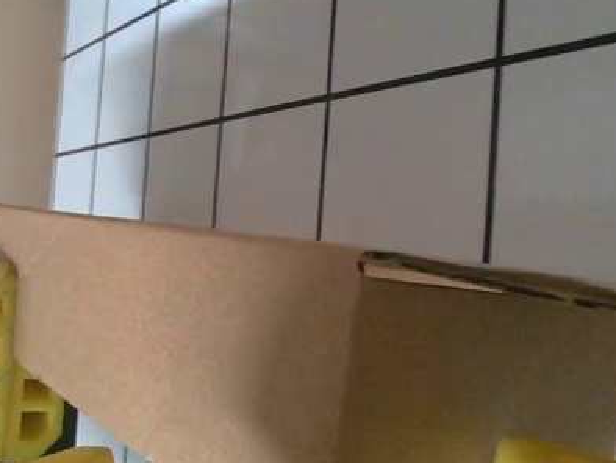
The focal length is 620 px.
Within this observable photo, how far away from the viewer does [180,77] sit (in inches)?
17.58

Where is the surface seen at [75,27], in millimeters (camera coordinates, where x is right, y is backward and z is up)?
(-231, -609, 203)

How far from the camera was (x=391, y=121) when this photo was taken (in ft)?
0.96

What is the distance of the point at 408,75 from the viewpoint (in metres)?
0.29

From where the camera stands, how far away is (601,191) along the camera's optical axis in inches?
8.62

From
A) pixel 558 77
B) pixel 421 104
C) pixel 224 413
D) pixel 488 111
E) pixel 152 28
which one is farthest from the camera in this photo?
pixel 152 28

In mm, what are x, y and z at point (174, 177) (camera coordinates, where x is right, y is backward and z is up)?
(-96, -441, 39)

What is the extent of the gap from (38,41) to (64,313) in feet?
2.00

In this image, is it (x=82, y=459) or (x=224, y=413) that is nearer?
(x=82, y=459)

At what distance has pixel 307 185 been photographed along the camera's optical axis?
0.33 metres

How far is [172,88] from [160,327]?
359 millimetres

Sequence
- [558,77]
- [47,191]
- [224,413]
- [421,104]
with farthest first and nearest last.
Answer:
[47,191], [421,104], [558,77], [224,413]

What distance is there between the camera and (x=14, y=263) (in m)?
0.20

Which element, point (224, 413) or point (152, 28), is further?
point (152, 28)

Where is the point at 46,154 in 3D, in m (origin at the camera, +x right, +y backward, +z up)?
(-0.291, -0.679, 0.086)

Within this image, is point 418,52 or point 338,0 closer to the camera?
point 418,52

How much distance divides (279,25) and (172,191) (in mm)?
145

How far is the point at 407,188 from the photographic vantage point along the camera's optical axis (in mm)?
284

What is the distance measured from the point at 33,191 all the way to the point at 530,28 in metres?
0.58

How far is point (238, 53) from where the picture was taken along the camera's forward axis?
1.287 ft

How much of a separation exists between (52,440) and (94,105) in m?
0.41

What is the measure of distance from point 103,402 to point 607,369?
0.11 meters

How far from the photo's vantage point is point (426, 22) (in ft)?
0.93
